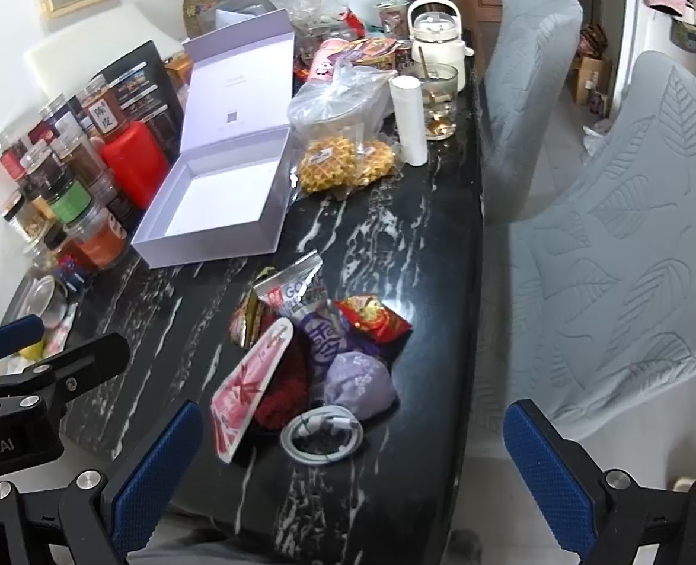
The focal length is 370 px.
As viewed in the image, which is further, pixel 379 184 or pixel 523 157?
pixel 523 157

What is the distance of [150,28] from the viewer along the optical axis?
0.641 metres

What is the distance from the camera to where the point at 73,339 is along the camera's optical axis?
46.6 cm

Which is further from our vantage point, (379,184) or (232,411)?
(379,184)

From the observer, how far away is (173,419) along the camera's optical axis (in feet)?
0.296

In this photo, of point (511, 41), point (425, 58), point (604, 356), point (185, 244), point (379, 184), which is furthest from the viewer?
point (511, 41)

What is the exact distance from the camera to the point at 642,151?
1.164 feet

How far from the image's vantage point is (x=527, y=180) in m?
0.746

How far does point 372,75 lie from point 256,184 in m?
0.247

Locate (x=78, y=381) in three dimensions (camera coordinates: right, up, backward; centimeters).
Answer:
(-10.0, -3.6, -10.5)

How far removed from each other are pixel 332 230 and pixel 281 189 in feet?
0.328

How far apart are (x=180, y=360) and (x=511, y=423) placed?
395 millimetres

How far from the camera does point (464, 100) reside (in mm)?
597

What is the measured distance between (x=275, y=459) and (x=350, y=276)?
0.706 ft

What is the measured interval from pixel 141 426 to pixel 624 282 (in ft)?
2.018

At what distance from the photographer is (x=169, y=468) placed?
82 millimetres

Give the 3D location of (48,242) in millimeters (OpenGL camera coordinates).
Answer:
(-516, 73, -472)

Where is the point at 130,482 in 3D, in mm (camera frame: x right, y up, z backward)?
(-51, -46, -65)

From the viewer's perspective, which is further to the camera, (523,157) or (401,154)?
(523,157)

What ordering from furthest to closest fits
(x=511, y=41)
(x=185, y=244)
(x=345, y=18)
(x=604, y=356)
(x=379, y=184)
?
(x=345, y=18), (x=511, y=41), (x=379, y=184), (x=185, y=244), (x=604, y=356)

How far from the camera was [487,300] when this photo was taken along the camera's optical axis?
2.103ft

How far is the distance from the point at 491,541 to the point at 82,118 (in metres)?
1.371

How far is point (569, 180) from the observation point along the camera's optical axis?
1.397m
